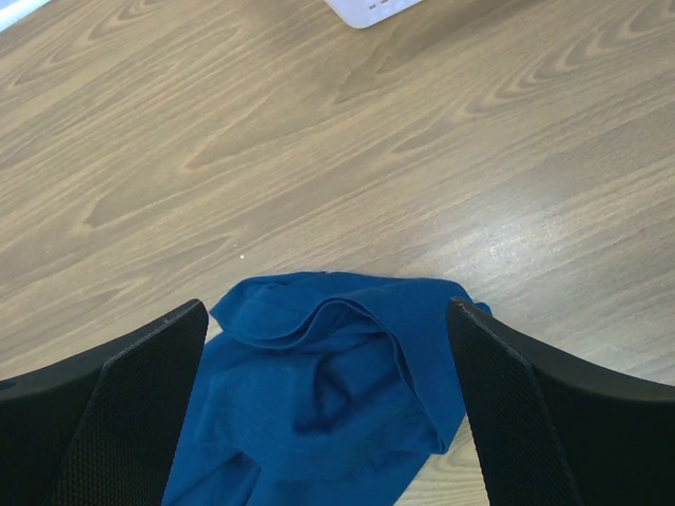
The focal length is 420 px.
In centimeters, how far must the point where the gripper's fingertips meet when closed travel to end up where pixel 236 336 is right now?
15.0

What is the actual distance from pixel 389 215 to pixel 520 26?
16.3 centimetres

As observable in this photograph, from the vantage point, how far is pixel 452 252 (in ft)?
0.93

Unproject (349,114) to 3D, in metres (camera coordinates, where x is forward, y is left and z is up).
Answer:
(0.315, -0.007, 0.107)

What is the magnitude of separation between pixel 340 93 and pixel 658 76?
0.703 ft

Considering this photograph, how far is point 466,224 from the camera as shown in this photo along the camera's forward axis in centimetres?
28.5

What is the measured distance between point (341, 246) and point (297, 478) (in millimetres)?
155

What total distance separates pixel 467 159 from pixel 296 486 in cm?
24.7

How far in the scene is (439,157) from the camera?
0.29 meters

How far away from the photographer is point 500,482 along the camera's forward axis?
0.332 feet

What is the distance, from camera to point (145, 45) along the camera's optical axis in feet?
1.21

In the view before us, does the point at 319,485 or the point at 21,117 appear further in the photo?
the point at 21,117

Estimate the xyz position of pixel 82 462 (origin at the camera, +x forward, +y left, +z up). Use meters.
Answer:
(0.079, 0.050, -0.040)

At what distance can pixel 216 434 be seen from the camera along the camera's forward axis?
28.1 centimetres

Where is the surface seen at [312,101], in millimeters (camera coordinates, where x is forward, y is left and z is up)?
(324, 22, 120)

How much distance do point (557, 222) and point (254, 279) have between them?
0.21 meters

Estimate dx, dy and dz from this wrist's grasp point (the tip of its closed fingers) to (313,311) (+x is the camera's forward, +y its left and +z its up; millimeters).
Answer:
(99, 10, -14)

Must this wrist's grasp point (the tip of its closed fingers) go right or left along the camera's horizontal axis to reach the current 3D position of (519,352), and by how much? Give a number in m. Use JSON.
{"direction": "right", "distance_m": 0.047}

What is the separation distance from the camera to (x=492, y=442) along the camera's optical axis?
0.11 metres

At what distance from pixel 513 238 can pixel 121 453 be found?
0.25 metres

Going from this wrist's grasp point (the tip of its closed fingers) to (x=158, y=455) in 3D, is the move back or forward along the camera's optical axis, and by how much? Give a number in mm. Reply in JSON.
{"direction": "back", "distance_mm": 39}

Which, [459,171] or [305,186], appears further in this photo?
[305,186]

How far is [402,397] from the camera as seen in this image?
0.843 feet

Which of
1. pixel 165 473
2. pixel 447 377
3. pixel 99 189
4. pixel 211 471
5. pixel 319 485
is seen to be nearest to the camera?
pixel 165 473

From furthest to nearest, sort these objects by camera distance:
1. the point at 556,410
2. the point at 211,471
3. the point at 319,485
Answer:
the point at 211,471, the point at 319,485, the point at 556,410

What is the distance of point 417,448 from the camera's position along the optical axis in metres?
0.26
